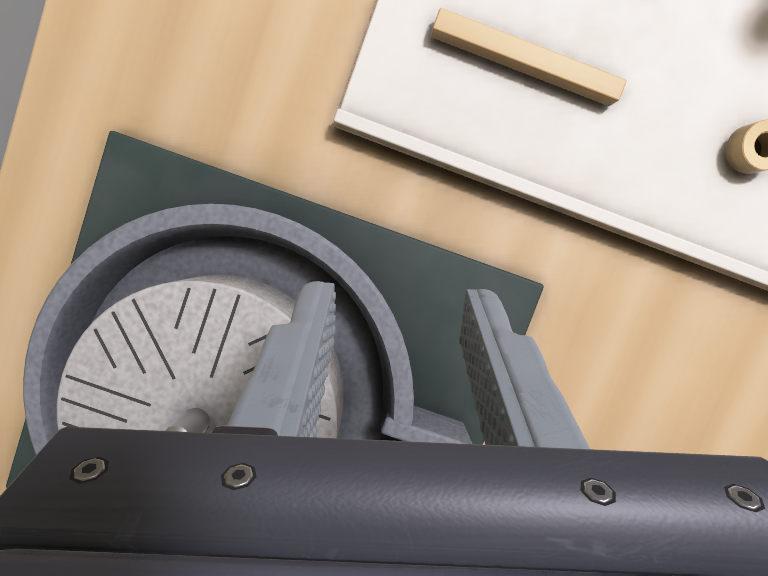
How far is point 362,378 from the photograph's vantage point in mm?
276

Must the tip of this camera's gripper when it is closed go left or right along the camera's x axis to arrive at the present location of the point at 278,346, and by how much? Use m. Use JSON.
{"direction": "left", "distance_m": 0.031}

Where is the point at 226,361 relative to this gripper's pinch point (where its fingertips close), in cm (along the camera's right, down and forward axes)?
(-7.7, 2.6, 5.9)

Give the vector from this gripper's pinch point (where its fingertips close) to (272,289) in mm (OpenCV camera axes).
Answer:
(-62, -7, 87)

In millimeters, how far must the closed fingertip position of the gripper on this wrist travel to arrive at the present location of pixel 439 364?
139

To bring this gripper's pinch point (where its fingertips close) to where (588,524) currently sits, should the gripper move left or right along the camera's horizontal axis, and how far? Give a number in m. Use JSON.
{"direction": "right", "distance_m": 0.022}

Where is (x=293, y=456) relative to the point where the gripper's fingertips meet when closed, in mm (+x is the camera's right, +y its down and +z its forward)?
(-18, 17, -92)

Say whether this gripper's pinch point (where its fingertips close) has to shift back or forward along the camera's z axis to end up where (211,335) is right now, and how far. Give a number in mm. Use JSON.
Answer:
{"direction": "forward", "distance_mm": 57}

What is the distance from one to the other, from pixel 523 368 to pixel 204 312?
0.505ft

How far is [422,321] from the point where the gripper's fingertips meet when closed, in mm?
130

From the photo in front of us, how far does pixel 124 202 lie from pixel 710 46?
348 mm

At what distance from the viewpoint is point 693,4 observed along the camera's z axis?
274 mm

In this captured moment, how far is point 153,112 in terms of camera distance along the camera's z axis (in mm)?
287

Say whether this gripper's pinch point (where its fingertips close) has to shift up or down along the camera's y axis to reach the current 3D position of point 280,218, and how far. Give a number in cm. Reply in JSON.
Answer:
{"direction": "up", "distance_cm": 4.3}

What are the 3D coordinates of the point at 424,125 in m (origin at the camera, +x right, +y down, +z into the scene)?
(0.023, -0.093, 0.280)

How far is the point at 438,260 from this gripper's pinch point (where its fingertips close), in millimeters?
130

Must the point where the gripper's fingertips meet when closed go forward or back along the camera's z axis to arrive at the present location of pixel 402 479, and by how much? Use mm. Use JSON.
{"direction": "back", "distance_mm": 95}

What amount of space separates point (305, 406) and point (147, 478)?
4.1 centimetres

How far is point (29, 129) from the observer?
288mm

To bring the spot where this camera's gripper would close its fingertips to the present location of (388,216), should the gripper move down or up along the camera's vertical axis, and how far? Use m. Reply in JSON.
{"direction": "up", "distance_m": 0.051}
